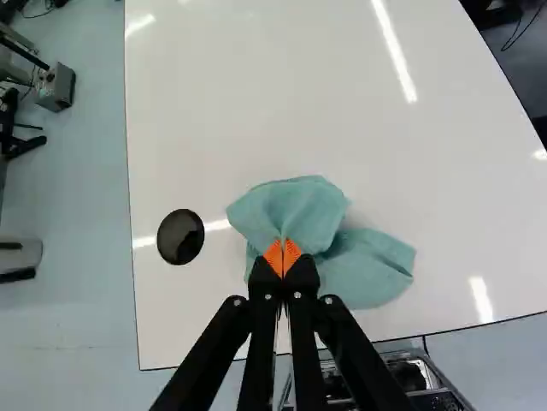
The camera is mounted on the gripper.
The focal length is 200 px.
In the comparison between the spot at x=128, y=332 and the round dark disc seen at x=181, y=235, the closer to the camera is the round dark disc seen at x=181, y=235.
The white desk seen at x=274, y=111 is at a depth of 31.7 cm.
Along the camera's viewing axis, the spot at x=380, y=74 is 29.2 cm out.
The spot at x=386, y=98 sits 28.5 cm from the camera.
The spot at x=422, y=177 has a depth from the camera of 25.6 cm.
